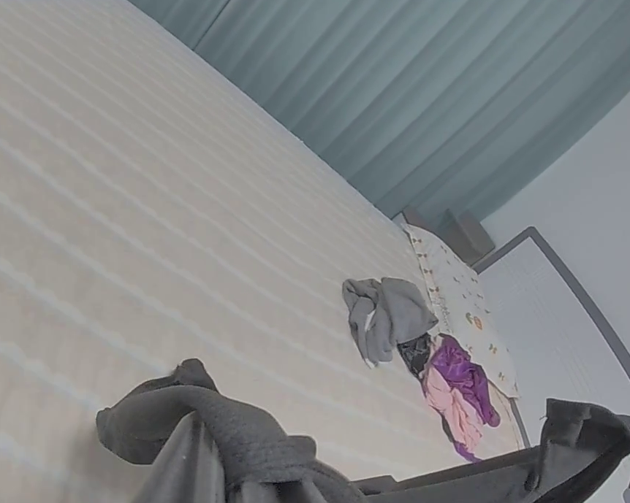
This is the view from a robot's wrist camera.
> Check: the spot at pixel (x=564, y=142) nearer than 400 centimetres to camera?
yes
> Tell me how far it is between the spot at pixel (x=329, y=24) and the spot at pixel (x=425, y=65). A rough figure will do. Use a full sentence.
Measured point to point, the spot at pixel (x=329, y=24) and the spot at pixel (x=425, y=65) are 47 centimetres apart.
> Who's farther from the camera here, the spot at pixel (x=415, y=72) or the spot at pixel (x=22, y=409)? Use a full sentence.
As for the spot at pixel (x=415, y=72) and the spot at pixel (x=22, y=409), the farther away is the spot at pixel (x=415, y=72).
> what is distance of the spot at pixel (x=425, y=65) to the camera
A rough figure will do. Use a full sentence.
The camera sees the spot at pixel (x=425, y=65) at a depth of 159 centimetres.
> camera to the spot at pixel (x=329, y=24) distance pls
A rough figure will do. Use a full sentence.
The spot at pixel (x=329, y=24) is at a depth of 147 centimetres.
